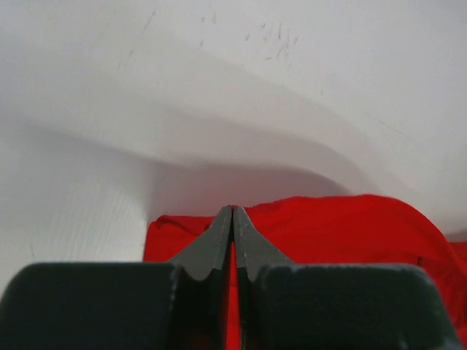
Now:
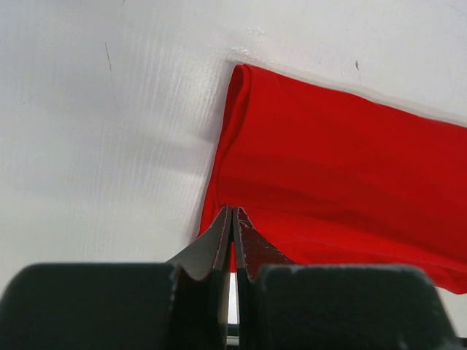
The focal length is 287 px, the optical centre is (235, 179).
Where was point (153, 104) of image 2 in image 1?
hidden
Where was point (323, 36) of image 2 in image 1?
hidden
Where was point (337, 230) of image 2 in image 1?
out of view
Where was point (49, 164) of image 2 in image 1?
out of view
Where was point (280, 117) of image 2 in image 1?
hidden
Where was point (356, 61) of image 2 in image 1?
hidden
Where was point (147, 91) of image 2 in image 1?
hidden
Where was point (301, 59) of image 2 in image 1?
hidden
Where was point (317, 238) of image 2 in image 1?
out of view
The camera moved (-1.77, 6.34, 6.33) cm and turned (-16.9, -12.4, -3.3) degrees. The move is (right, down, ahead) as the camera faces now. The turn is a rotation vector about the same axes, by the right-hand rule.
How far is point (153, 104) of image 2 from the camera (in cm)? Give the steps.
Match in image 1: hidden, so can't triangulate
Estimated depth ≈ 20.4 cm
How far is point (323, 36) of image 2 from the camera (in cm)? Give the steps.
Match in image 1: hidden, so can't triangulate
Estimated depth ≈ 21.0 cm
